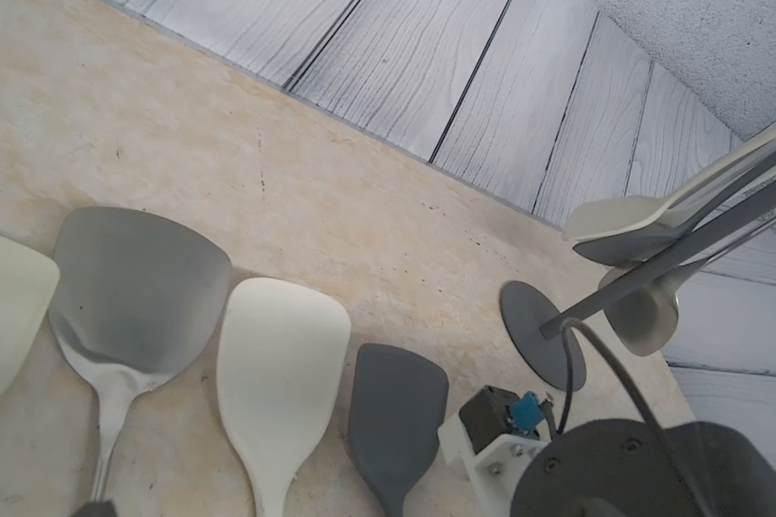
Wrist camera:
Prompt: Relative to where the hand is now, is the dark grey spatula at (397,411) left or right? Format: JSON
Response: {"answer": "right"}

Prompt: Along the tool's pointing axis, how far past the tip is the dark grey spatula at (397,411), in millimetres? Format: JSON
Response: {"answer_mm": 189}

